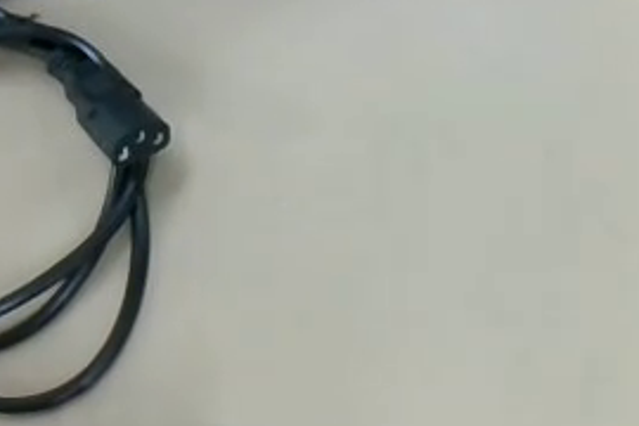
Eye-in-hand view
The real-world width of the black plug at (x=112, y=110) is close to 2 centimeters.
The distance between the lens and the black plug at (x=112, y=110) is 29 centimeters.
